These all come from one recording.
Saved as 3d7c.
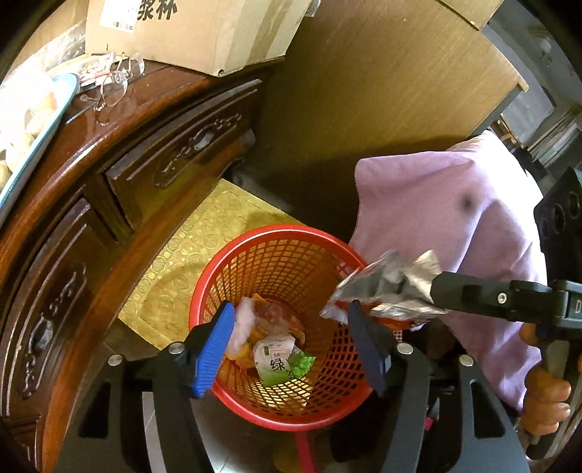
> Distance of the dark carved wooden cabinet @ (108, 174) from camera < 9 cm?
No
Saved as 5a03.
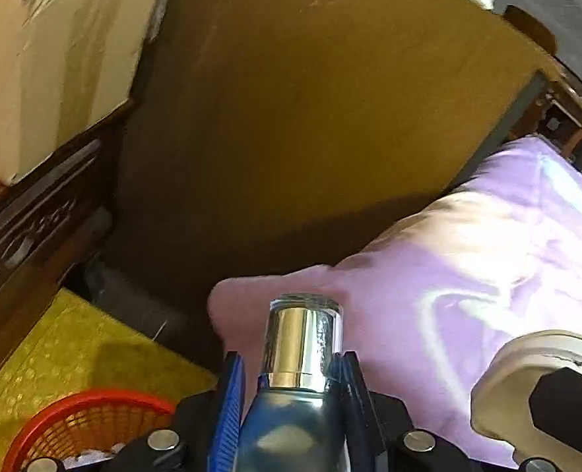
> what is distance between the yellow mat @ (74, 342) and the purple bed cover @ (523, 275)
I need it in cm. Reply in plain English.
The real-world distance between the yellow mat @ (74, 342) and the purple bed cover @ (523, 275) is approximately 54.7 cm.
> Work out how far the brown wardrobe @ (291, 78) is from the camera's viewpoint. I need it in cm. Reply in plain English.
From the viewpoint of this photo, the brown wardrobe @ (291, 78) is 43.6 cm away.
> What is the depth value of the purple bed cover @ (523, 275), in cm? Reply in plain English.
The purple bed cover @ (523, 275) lies at roughly 34.4 cm from the camera.
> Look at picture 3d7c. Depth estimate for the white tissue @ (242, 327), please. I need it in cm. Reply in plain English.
The distance between the lens and the white tissue @ (242, 327) is 30.8 cm.
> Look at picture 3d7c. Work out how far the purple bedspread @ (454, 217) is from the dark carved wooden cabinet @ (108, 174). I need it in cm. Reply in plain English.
In the real scene, the purple bedspread @ (454, 217) and the dark carved wooden cabinet @ (108, 174) are separated by 33.4 cm, point to point.
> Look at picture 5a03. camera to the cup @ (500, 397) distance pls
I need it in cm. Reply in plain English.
Along the camera's viewing axis, the cup @ (500, 397) is 9.8 cm out.
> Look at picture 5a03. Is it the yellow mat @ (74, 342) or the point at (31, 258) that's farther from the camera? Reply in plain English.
Comparing the yellow mat @ (74, 342) with the point at (31, 258), the object at greater depth is the yellow mat @ (74, 342).
